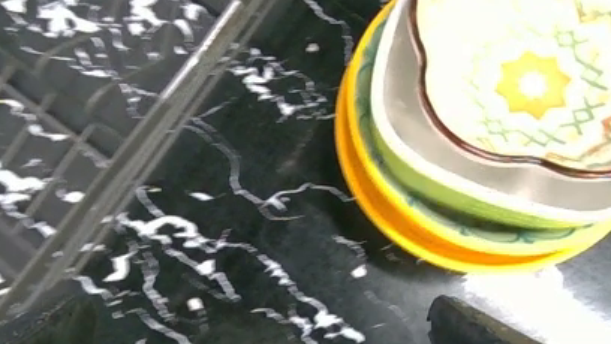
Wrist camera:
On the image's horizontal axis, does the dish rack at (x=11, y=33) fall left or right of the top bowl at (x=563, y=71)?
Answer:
left
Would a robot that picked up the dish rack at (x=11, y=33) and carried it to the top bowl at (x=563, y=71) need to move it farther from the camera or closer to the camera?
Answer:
closer
